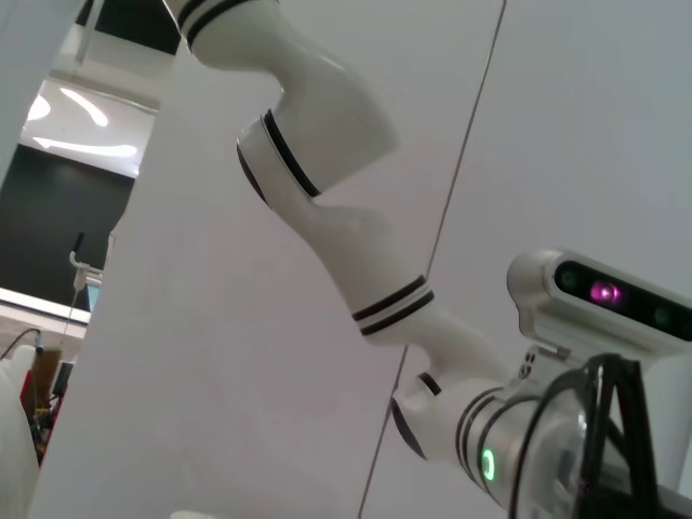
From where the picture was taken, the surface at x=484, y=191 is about 79.5 cm away.
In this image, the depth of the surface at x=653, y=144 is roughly 81.7 cm.
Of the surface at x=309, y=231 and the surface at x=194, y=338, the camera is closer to the surface at x=309, y=231.
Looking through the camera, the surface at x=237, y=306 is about 75.2 cm away.
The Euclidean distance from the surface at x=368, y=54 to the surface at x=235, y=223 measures 26.0 cm.
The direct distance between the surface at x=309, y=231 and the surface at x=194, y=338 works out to 34.6 cm.
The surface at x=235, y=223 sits 76.3 cm from the camera.
